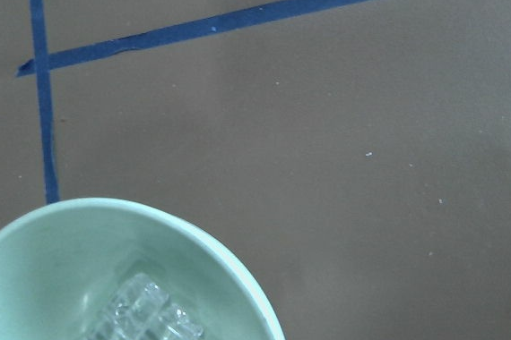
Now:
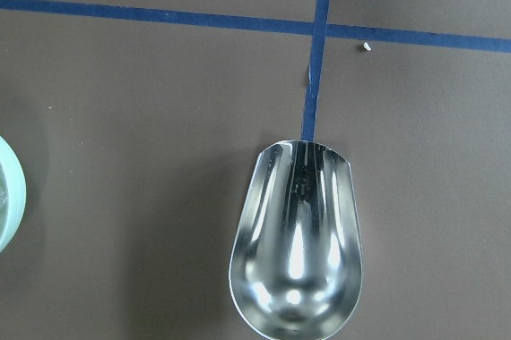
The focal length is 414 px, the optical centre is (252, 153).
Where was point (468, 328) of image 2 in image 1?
out of view
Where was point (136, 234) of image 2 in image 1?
out of view
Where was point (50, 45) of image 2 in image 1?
[348, 56]
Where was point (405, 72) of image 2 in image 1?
out of view
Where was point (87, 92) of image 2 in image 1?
[430, 113]
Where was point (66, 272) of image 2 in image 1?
out of view
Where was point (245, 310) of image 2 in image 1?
out of view
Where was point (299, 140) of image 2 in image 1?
out of view
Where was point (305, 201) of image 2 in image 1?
out of view
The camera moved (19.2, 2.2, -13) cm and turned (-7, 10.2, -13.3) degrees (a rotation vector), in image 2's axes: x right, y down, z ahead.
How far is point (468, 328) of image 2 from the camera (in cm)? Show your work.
Same point in image 1: out of view, so can't triangulate
Estimated depth ≈ 33.3 cm
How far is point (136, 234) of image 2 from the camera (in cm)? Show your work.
Same point in image 1: out of view, so can't triangulate
Estimated depth ≈ 34.6 cm
